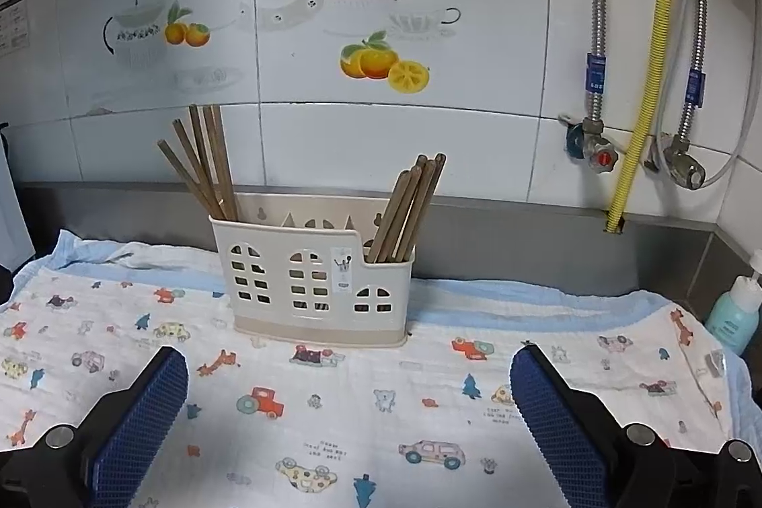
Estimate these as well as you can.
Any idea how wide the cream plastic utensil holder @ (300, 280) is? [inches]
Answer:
Probably around 7.4 in.
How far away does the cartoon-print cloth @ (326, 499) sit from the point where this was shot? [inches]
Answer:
About 10.8 in.
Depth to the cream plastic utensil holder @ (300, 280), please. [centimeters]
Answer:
Depth: 39.5 cm.
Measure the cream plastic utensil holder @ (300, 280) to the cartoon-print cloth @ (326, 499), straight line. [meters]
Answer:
Just about 0.203 m.
